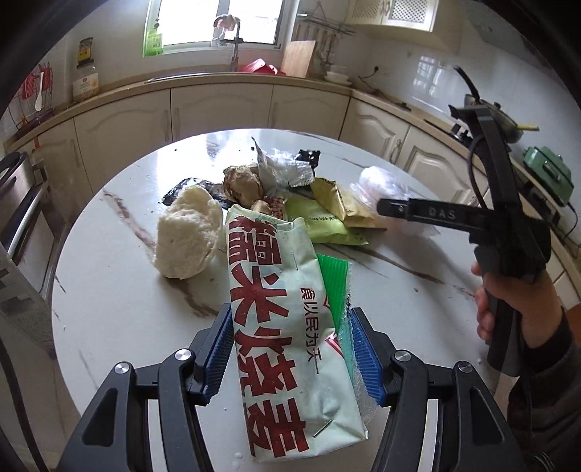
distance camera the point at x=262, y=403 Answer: 8.5 centimetres
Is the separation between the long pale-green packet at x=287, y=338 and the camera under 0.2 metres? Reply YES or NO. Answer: YES
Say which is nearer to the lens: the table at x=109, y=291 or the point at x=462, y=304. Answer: the table at x=109, y=291
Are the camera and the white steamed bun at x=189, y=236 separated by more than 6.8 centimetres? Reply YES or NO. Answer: YES
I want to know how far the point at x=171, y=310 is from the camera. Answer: 13.2 centimetres
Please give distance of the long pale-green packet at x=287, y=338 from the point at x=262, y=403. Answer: 3.4 centimetres
